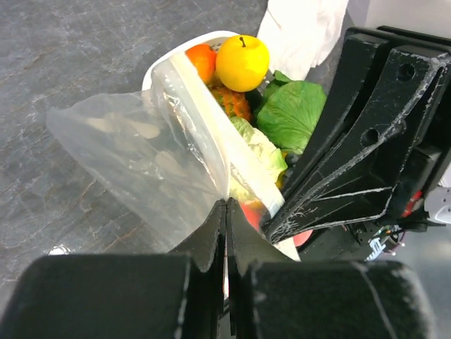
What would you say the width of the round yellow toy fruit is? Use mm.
75 mm
